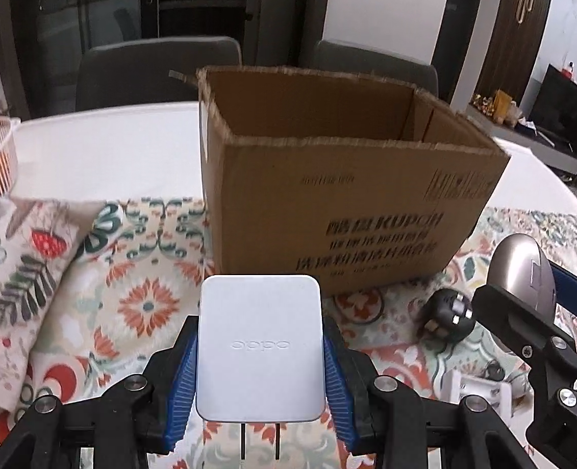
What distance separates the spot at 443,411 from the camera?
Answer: 6.8 centimeters
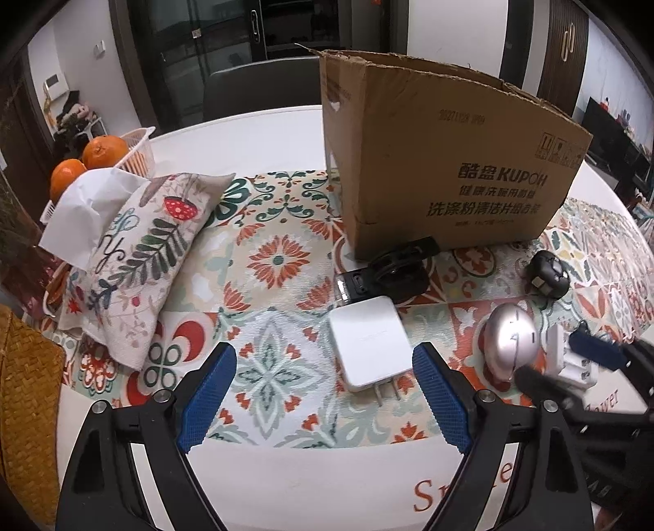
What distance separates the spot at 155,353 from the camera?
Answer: 16.6 centimeters
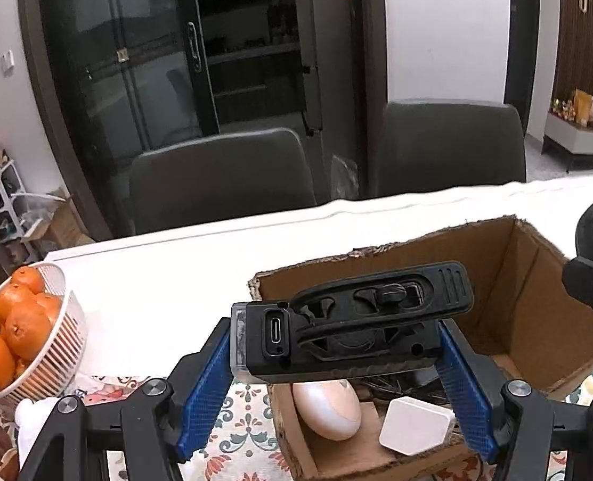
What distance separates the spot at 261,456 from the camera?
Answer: 25.1 centimeters
